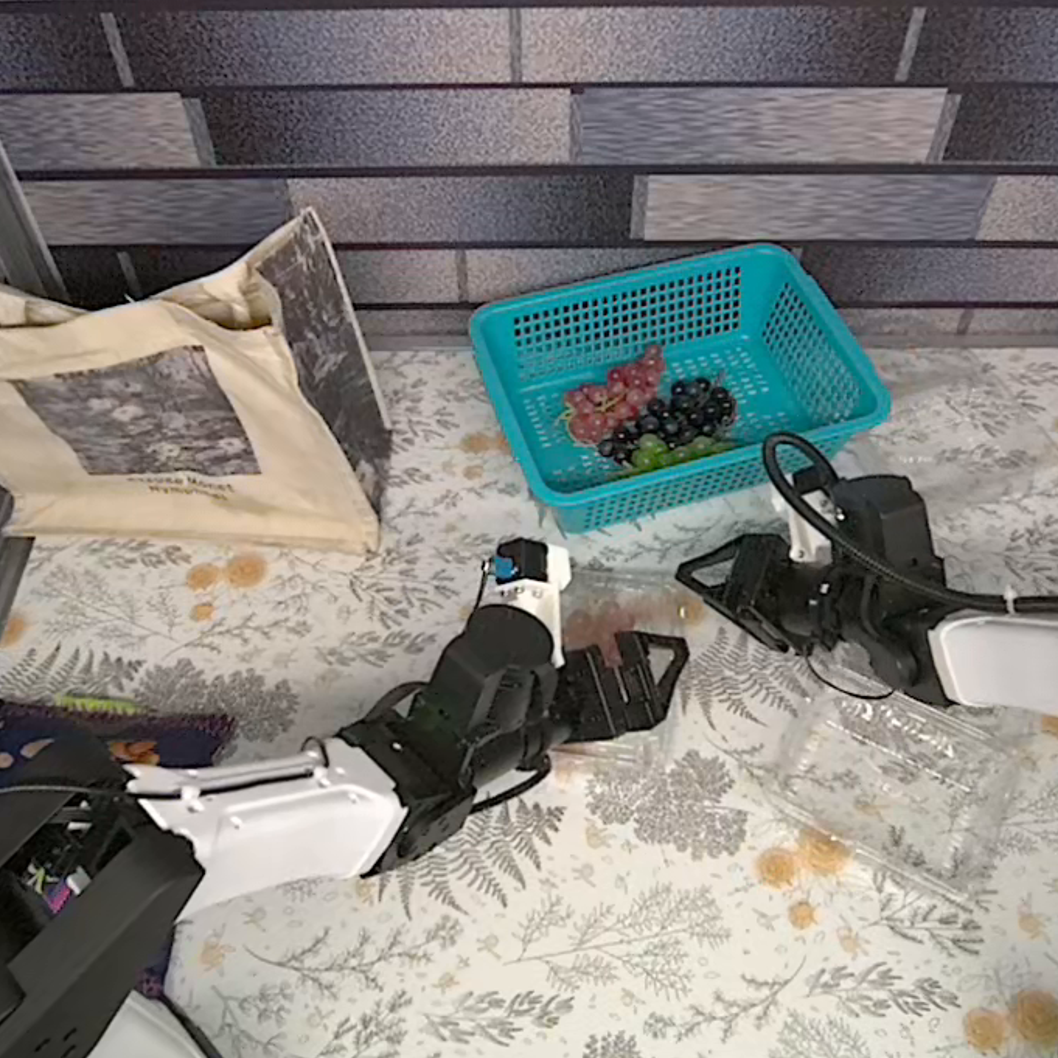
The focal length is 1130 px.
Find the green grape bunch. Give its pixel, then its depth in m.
(650, 454), 1.083 m
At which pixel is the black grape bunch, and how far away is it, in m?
(690, 407), 1.128 m
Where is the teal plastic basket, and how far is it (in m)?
(622, 396), 1.147 m
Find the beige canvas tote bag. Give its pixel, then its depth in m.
(246, 404), 0.948 m
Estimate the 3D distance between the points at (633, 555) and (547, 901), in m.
0.331
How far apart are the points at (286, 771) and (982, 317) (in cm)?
97.9
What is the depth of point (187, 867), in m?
0.467
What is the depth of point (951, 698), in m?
0.724
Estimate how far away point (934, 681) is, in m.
0.730
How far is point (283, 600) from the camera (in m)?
1.033
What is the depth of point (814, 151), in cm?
110.0
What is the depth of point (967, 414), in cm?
117.8
